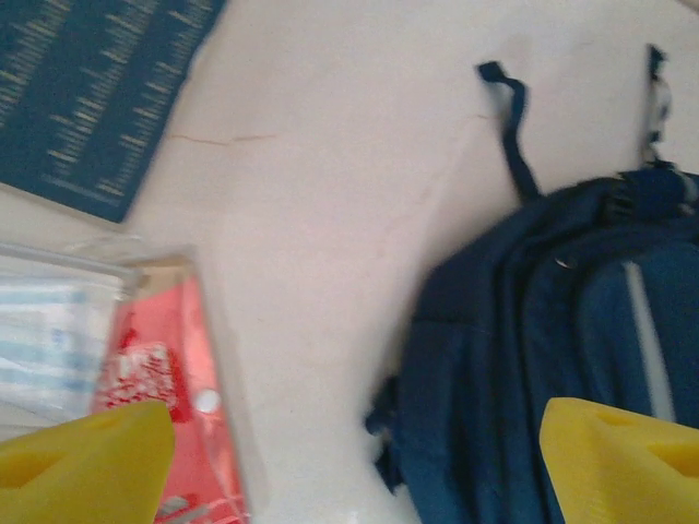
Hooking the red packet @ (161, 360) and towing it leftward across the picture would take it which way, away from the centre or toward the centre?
away from the centre
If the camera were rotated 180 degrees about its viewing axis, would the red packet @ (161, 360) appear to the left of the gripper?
no
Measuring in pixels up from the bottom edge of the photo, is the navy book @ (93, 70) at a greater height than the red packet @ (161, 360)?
yes
